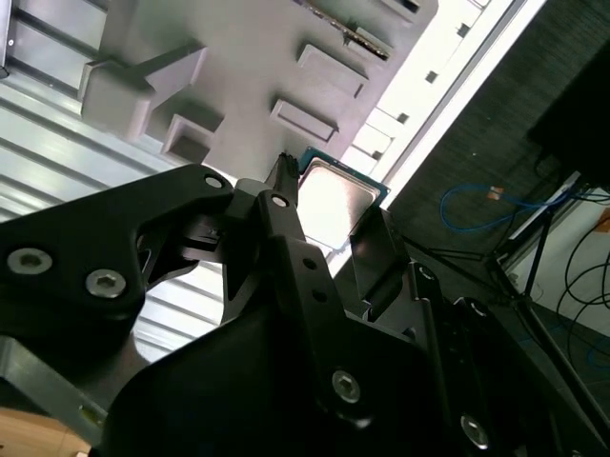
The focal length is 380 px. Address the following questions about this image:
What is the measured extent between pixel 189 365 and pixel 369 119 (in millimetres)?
302

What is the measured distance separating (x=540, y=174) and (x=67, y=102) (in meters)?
1.387

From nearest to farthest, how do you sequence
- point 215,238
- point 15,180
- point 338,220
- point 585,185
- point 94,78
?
1. point 215,238
2. point 338,220
3. point 94,78
4. point 15,180
5. point 585,185

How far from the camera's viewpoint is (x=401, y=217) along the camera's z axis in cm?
137.5

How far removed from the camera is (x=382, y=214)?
5.91 inches

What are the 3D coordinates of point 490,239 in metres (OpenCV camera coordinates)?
(0.701, 0.053, 1.413)

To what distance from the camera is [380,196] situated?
15.2 cm

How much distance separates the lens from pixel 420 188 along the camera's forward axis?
1.312m

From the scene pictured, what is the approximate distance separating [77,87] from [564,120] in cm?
129.0

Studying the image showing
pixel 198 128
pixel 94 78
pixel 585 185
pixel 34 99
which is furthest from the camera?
pixel 585 185

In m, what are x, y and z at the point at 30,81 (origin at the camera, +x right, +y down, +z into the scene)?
(-0.234, -0.124, 0.320)

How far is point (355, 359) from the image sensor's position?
0.071m

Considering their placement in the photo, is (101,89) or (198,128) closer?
(101,89)

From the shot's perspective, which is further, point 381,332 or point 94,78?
point 94,78

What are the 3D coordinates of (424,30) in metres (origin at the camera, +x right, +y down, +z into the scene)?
(0.094, -0.152, 0.292)

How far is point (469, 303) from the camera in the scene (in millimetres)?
118

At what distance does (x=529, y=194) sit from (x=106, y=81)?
1437mm

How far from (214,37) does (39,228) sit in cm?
26.9

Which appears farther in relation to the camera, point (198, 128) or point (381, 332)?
point (198, 128)

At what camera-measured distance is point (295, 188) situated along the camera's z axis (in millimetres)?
129

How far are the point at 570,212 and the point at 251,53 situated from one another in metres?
1.263

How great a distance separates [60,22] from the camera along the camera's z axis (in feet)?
0.970

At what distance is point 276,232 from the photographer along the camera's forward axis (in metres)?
0.098
